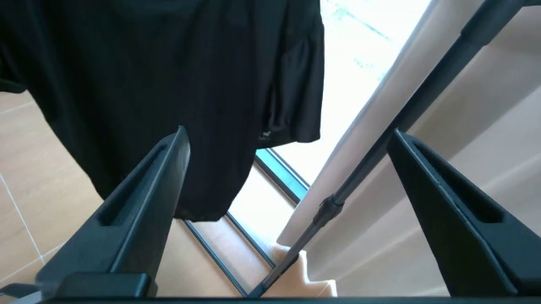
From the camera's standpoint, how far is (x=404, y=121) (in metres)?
0.279

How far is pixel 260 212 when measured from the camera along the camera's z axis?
4.209 feet

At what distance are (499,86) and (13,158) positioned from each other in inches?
64.37

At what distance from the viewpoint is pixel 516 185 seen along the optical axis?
0.432 metres

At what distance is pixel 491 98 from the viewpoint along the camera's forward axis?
1.275 ft

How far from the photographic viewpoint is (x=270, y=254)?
118.6 centimetres

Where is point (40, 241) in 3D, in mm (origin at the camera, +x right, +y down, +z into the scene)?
(-865, 333, 1006)

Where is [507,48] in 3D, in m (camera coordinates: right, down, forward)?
(0.299, -0.133, 0.342)

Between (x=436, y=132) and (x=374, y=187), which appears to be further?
(x=374, y=187)

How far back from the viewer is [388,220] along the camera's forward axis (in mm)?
699

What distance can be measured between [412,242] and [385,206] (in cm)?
12.2

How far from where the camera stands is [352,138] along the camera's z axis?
1.900ft

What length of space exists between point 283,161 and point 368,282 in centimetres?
68.8

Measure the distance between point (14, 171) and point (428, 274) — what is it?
157.0 centimetres

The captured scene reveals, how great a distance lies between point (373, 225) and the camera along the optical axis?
2.477ft

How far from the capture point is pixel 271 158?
1422 mm

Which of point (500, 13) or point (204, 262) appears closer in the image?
point (500, 13)

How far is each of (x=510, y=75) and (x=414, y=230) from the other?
0.419 m

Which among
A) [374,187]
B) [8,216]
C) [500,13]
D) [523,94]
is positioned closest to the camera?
[500,13]

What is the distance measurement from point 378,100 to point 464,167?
19.0cm

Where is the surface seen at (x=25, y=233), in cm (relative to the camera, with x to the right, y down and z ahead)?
(-92.6, 30.2, 101.0)

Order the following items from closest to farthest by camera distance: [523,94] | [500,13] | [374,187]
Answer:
[500,13] < [523,94] < [374,187]

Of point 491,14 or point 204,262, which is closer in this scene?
point 491,14
